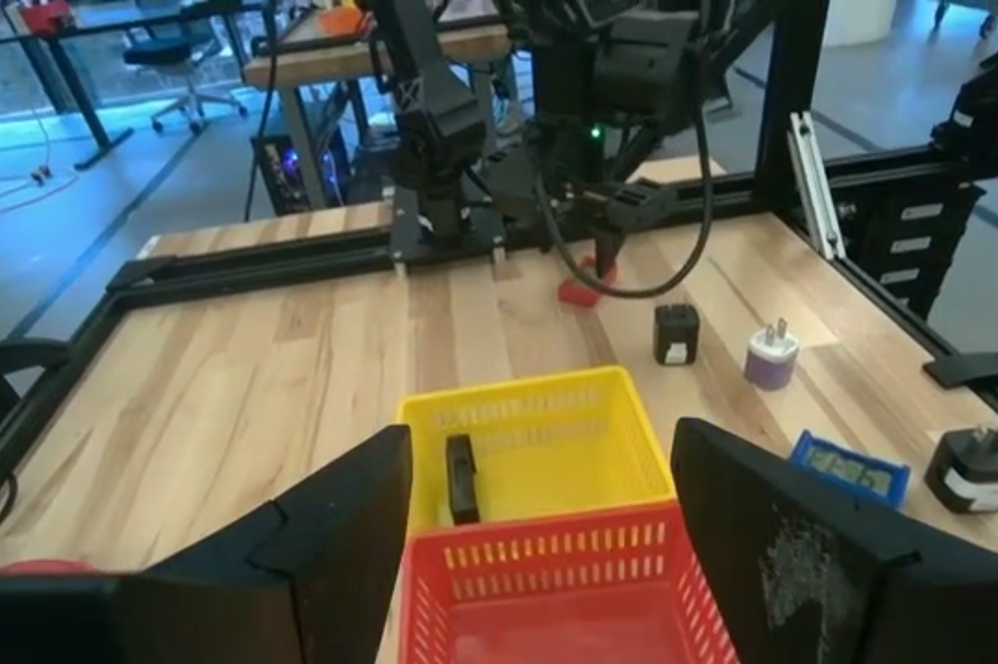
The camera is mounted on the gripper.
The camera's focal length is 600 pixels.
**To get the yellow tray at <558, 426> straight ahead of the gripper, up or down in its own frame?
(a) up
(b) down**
(b)

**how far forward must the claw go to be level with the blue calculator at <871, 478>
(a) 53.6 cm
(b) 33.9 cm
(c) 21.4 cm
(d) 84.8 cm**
(c)

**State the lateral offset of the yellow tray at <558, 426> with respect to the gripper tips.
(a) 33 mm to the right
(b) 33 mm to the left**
(a)

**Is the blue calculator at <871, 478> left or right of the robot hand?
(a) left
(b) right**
(b)

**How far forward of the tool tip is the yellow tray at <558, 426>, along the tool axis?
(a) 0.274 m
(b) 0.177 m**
(a)

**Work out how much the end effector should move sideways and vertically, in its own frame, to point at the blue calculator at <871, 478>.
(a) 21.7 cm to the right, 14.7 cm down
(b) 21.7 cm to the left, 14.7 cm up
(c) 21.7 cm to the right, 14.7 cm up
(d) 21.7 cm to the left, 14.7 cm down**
(a)

